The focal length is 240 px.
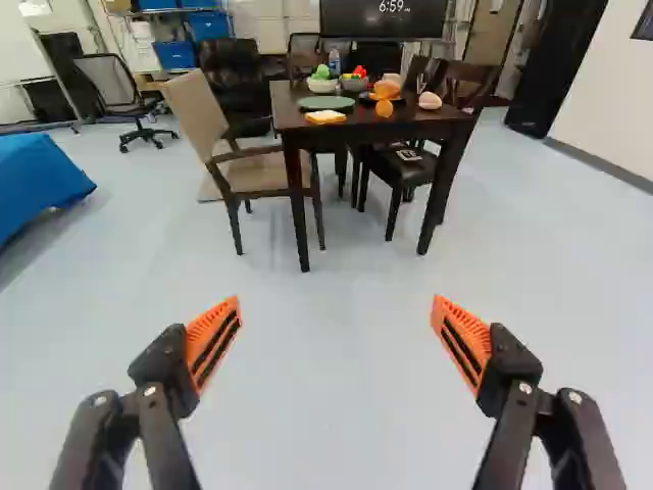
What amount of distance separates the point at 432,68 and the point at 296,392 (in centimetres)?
176.2

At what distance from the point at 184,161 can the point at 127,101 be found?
3.108 ft

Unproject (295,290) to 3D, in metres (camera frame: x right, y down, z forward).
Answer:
(-0.208, 0.151, 1.218)

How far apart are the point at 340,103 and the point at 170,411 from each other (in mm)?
1232

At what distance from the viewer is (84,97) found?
3.11m

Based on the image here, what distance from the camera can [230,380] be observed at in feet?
2.98

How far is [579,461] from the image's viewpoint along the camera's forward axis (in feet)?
0.26

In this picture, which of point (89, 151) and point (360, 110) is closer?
point (360, 110)

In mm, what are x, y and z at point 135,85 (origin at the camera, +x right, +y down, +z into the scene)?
(-2042, -1781, 2360)

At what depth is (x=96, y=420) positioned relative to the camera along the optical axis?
94 millimetres

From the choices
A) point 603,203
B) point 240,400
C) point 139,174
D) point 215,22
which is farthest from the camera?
point 215,22

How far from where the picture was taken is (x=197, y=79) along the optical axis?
1.05 m

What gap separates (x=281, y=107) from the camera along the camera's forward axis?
1035mm

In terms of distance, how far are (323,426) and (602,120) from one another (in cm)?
380.8

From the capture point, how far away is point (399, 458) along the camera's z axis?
0.76m

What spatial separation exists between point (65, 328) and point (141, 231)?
2.373 feet

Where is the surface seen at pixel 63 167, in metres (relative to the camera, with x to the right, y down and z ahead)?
(-1.946, -0.666, 1.648)

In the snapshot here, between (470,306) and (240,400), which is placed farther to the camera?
(470,306)

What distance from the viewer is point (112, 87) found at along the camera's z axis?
2318mm

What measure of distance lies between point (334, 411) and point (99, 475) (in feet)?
2.91

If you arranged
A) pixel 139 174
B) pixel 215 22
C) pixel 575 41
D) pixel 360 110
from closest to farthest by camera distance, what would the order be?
pixel 360 110, pixel 139 174, pixel 575 41, pixel 215 22

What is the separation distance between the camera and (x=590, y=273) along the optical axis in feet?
4.42

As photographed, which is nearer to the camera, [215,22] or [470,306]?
[470,306]
